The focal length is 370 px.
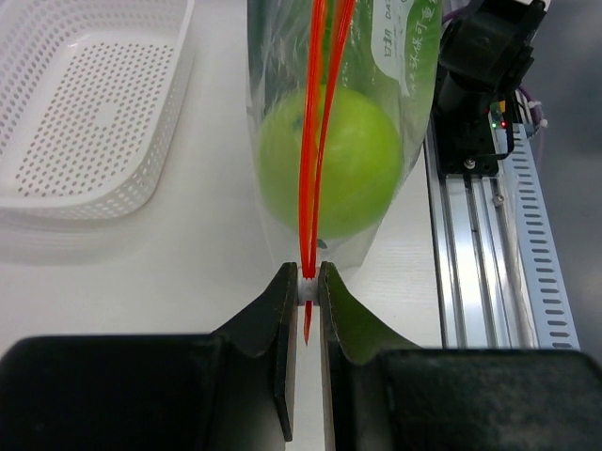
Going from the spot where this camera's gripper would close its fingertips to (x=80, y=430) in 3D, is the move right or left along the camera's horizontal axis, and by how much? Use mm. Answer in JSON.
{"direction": "left", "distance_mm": 19}

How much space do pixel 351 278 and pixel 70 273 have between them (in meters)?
0.30

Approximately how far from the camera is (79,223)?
417 millimetres

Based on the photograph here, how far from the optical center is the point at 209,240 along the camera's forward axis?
1.332ft

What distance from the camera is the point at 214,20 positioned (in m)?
0.56

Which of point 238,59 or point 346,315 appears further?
point 238,59

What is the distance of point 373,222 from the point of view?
18.4 centimetres

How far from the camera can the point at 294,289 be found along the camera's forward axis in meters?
0.12

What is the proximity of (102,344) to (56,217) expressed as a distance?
0.45 metres

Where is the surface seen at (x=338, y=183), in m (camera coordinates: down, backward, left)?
(-0.019, -0.162, -0.014)

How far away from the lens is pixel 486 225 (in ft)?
1.35

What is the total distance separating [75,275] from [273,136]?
1.114 feet

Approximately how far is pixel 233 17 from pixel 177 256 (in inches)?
15.45

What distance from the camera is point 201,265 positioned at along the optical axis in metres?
0.39

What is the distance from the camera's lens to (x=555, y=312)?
1.208 feet

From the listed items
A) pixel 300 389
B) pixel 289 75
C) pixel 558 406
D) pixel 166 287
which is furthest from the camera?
pixel 166 287

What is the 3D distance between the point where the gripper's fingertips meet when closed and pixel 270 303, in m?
0.05

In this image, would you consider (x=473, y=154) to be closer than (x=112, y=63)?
Yes

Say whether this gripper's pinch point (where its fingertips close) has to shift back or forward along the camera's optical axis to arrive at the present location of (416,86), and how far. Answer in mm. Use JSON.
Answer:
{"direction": "forward", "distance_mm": 33}

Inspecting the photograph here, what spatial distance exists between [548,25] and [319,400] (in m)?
0.62

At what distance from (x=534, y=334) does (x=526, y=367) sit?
0.40 m

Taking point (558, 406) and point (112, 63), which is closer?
point (558, 406)

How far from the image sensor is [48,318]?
37.2cm

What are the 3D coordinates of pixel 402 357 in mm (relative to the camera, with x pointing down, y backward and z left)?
(12, -33, -9)

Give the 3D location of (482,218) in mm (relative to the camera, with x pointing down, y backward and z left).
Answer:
(-9, -412, -199)

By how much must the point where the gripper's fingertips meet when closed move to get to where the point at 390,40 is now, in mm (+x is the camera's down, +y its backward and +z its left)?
(-104, -19, -38)

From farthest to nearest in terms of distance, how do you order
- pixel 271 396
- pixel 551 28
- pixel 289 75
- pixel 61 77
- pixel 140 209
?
pixel 551 28
pixel 61 77
pixel 140 209
pixel 289 75
pixel 271 396
